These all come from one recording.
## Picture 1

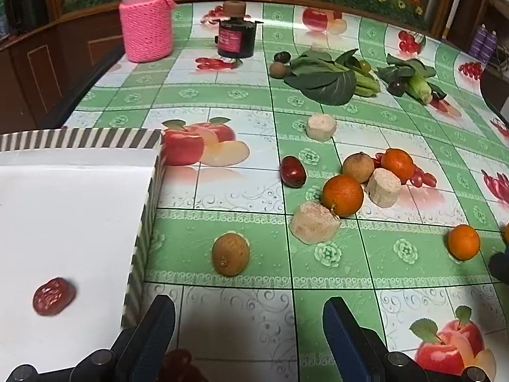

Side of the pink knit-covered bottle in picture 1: left.
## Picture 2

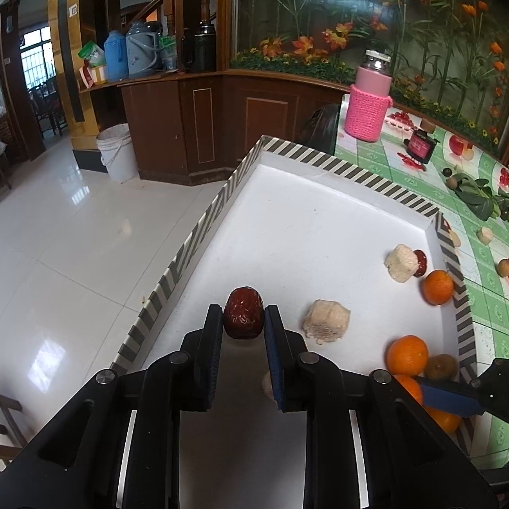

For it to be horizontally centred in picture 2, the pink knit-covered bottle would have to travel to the left.
